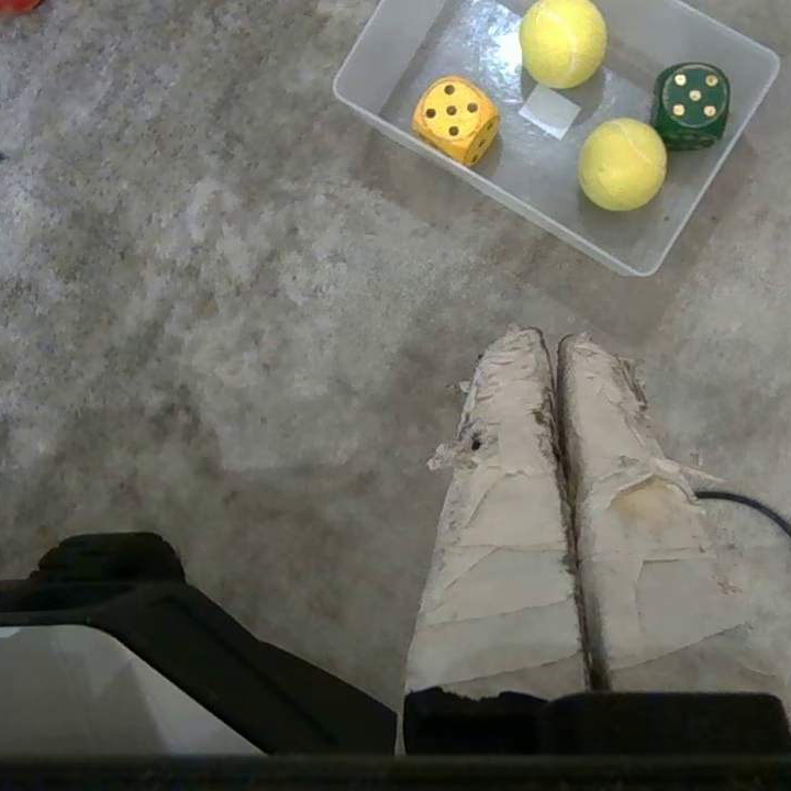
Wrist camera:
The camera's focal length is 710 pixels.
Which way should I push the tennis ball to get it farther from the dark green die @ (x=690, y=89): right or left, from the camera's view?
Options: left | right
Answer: left
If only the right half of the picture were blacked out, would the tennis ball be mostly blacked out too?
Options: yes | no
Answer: yes
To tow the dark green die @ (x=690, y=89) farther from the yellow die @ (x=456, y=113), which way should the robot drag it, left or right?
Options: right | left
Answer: right
